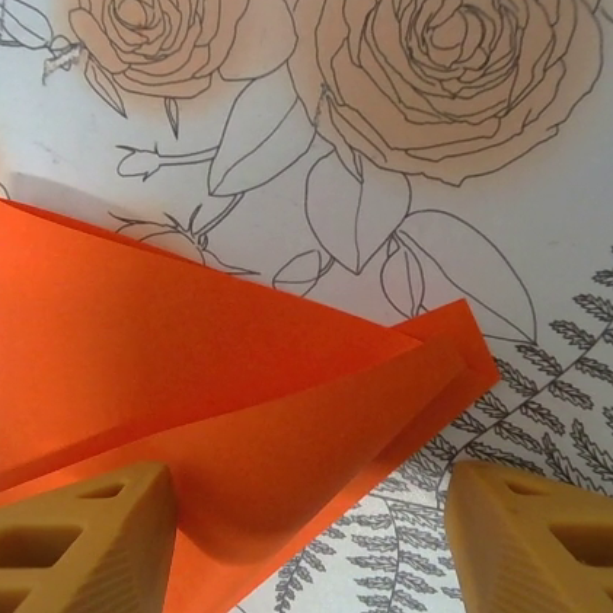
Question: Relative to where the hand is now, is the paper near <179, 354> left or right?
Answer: Left.

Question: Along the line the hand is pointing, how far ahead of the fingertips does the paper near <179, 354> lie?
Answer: Roughly 11 millimetres.

